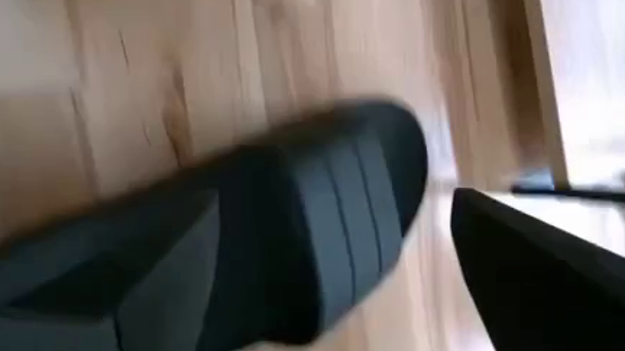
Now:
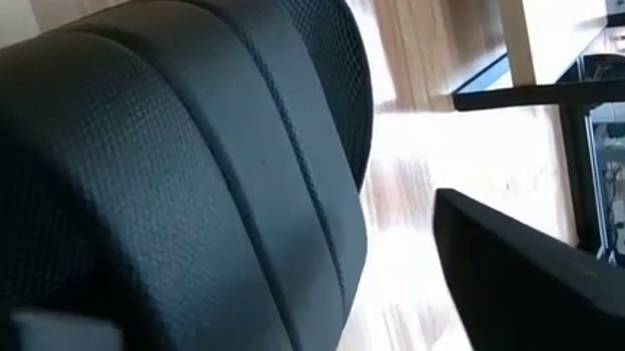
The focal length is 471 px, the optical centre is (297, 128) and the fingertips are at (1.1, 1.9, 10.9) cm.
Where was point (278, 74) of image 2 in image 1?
[362, 151]
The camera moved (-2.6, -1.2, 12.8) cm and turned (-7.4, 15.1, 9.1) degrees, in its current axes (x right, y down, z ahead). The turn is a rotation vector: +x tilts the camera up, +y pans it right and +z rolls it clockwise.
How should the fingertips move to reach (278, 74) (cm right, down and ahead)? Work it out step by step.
Match in image 1: (362, 151)
Lens distortion: small
Corrected for the turn = (362, 151) rotated by (7.4, -15.1, -9.1) degrees = (235, 89)
Shift in x = 235 − 278 = -43 px
Pixels from centre = 235 − 297 = -62 px
Depth = (focal length × move right − pixels from centre × move ahead) ÷ shift = (471 × (-2.6) − (-62) × 12.8) ÷ (-43) = (-1224.6 − (-793.6)) ÷ (-43) = -431 ÷ (-43) = 10.0 cm
Right of the camera = (x − centre x) × depth ÷ focal length = (278 − 297) × 10.0 ÷ 471 = -0.4 cm
Down from the camera = (y − centre y) × depth ÷ focal length = (74 − 128) × 10.0 ÷ 471 = -1.1 cm
From the fingertips = (right, down, depth) − fingertips = (-0.4, -1.1, 10.0) − (1.1, 1.9, 10.9) = (-1.5, -3.0, -0.9) cm
If I closed now, would that point be between the fingertips? no
